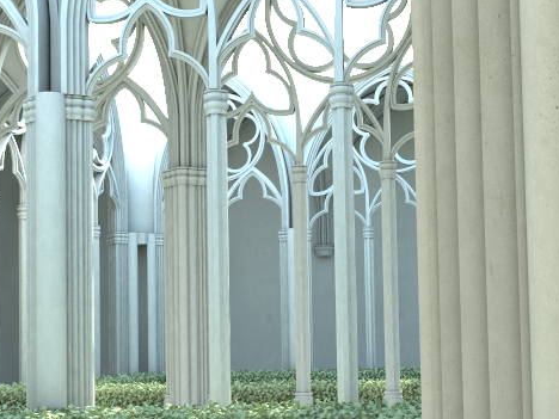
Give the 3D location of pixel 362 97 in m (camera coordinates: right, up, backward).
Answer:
(1.99, 2.67, -25.36)

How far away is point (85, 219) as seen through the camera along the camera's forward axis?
11.0 meters

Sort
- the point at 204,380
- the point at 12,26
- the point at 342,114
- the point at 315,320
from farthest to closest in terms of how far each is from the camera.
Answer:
the point at 315,320 → the point at 12,26 → the point at 204,380 → the point at 342,114

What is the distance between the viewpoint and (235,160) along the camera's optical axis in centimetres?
2876

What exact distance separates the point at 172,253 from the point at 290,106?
2.74 m

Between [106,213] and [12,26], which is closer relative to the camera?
[12,26]

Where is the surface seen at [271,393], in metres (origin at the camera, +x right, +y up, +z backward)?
(-0.11, -2.71, -15.55)

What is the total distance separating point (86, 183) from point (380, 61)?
5.80 metres

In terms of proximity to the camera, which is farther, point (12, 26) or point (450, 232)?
point (12, 26)

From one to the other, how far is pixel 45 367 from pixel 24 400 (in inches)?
240

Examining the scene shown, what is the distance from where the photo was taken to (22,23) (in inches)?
445

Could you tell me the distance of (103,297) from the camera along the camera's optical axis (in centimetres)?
2903

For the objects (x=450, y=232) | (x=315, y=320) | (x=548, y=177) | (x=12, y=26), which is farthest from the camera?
(x=315, y=320)

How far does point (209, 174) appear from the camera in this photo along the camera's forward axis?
1080cm

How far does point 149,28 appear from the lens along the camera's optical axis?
52.8 feet

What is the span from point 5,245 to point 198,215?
1367 cm

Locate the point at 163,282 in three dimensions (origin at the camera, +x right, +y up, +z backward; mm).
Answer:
(-2637, -1670, -24348)

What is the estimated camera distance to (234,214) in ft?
93.8

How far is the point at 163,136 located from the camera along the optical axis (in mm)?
25439

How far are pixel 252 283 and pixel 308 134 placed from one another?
1323 centimetres

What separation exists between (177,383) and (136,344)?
8.82m

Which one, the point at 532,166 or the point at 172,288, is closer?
the point at 532,166

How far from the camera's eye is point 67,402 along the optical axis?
10.7 meters
